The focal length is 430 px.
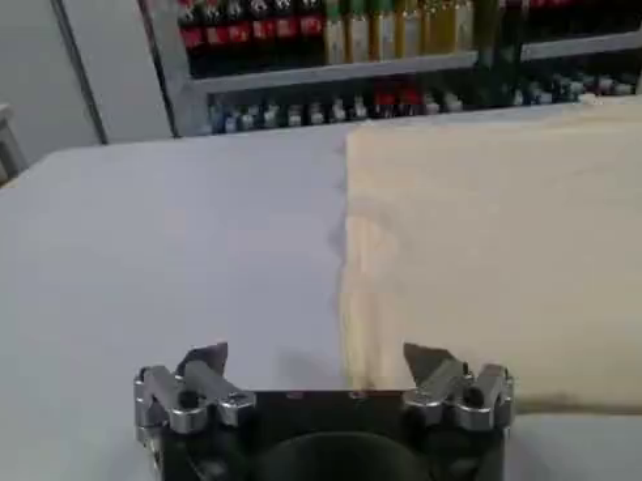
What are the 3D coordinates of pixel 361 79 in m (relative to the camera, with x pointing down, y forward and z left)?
(-0.545, 1.474, -0.134)

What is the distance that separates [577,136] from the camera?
0.515 meters

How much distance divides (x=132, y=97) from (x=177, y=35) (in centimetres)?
79.5

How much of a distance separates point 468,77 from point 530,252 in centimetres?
120.1

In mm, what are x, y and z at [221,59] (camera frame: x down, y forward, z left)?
(-557, 1313, 307)

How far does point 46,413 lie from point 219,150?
0.405 metres

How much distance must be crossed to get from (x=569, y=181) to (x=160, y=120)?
193.6 centimetres

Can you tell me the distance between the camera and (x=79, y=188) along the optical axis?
504 mm

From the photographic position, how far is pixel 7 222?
44.1 centimetres

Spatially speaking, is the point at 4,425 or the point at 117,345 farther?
the point at 117,345

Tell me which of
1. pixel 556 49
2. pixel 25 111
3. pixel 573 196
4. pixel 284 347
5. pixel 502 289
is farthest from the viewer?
pixel 25 111

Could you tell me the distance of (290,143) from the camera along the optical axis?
0.574 metres

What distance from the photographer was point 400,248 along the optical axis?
0.350 meters

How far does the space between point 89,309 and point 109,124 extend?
198.1 cm

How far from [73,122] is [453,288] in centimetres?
220.3

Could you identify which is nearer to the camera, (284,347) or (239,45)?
(284,347)

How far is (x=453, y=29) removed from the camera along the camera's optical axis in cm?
126.1

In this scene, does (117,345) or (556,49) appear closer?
(117,345)

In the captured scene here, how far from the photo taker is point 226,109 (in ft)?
5.095

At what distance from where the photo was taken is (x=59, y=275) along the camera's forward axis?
0.351 m

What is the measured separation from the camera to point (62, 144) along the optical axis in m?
2.044

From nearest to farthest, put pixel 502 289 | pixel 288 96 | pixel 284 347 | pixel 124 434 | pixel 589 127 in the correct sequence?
pixel 124 434 < pixel 284 347 < pixel 502 289 < pixel 589 127 < pixel 288 96

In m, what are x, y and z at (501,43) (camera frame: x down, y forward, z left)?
(-0.528, 1.192, -0.481)
